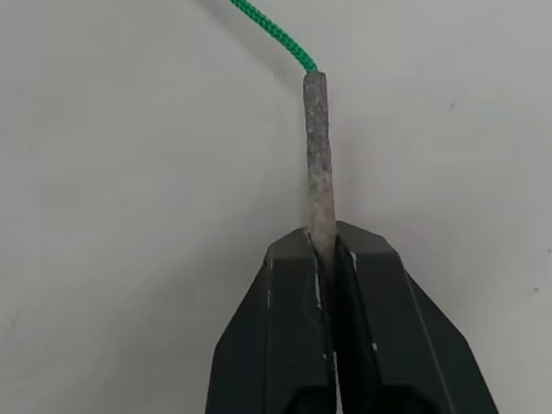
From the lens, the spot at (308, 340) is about 2.5in away.
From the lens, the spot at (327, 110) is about 4.1in away.
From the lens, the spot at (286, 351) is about 2.5in away.
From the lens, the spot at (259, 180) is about 4.1in away.
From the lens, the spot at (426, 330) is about 2.6in away.
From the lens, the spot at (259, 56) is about 4.2in away.
